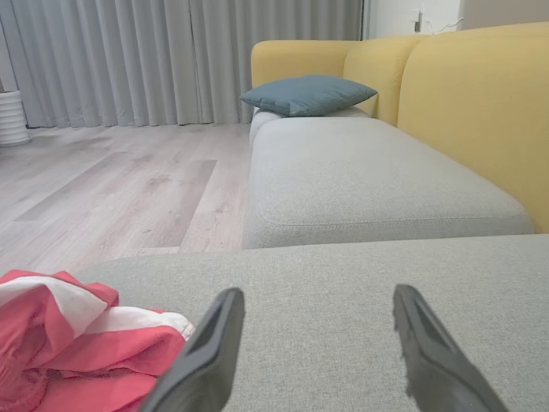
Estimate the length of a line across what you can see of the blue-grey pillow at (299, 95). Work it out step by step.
Physical span ≈ 62.2 cm
Opposite edges: (242, 95), (372, 95)
Apparent span = 372 - 242 = 130 px
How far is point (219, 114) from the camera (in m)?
3.585
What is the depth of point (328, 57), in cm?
264.0
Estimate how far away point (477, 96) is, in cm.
100.2
